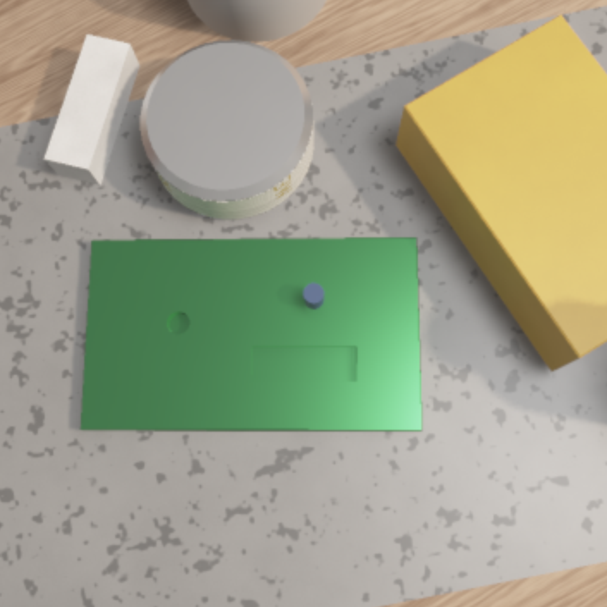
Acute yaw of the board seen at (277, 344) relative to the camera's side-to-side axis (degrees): 0
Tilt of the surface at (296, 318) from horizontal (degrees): 0
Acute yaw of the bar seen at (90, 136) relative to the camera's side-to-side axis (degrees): 75
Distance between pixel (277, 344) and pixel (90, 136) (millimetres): 142
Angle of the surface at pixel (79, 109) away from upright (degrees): 90
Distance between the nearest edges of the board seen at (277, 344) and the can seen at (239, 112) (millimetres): 11
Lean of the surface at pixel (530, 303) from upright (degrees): 1
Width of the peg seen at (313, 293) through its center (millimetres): 10
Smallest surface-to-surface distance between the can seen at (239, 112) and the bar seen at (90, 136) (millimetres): 20
